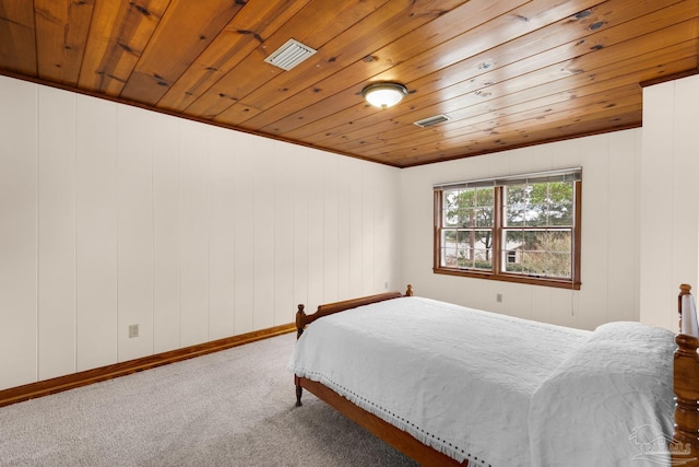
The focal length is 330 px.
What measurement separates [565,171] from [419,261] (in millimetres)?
2524

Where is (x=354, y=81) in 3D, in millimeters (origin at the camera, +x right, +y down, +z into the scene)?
(39, -1194, 2627)

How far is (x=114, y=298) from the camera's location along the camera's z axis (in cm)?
308

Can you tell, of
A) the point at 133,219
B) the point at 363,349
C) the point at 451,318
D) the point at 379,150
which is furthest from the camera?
the point at 379,150

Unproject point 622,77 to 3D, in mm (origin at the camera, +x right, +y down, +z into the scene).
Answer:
(2056, -1179, 2521)

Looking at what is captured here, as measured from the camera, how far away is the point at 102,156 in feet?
9.92

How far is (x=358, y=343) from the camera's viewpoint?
7.19 feet

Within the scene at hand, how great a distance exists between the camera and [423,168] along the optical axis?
570 cm

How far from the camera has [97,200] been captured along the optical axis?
300 cm

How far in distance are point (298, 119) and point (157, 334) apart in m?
2.62

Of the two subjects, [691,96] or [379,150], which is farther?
[379,150]

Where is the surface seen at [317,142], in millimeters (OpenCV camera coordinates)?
(-437, -1229, 4531)

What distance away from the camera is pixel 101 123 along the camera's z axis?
3012mm

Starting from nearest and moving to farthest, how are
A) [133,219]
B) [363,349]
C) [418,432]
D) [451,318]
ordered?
1. [418,432]
2. [363,349]
3. [451,318]
4. [133,219]

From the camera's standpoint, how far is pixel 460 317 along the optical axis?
2742 millimetres

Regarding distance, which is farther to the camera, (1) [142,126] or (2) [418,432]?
(1) [142,126]

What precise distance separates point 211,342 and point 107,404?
116 cm

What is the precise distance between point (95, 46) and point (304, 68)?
1.36 metres

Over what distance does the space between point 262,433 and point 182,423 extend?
23.3 inches

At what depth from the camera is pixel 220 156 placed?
3.79 meters

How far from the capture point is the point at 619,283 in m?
3.77

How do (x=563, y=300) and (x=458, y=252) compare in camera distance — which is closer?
(x=563, y=300)

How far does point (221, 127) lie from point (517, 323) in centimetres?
355
